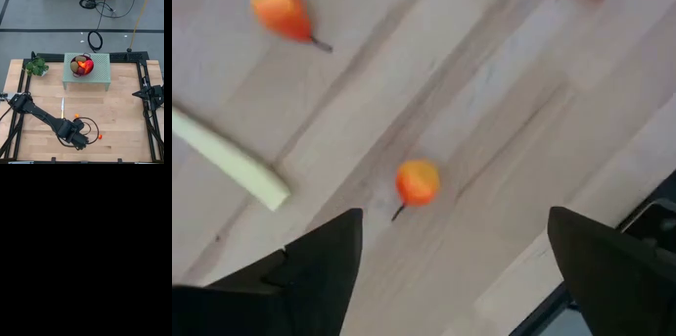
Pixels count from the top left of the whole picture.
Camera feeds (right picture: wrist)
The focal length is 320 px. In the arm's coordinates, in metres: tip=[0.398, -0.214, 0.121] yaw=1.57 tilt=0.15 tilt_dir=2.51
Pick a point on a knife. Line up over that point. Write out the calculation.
Knife: at (212, 145)
Spot straight below the gripper: (424, 151)
Error right in the picture ≈ -0.143 m
Error up in the picture ≈ 0.008 m
Picture right, in the arm's axes = (cos(yaw), sin(yaw)) = (cos(1.57), sin(1.57)) = (0.001, 1.000)
Picture up, in the arm's axes = (-sin(yaw), cos(yaw)) = (-1.000, 0.001)
Move = error right * picture right + error up * picture up = -0.143 * (0.001, 1.000) + 0.008 * (-1.000, 0.001) = (-0.008, -0.143) m
Target = tip + move = (0.398, -0.214) + (-0.008, -0.143) = (0.390, -0.357) m
Distance to move = sqrt((-0.008)^2 + (-0.143)^2) = 0.143 m
Lined up already (within 0.02 m)? 0.143 >= 0.02, so no
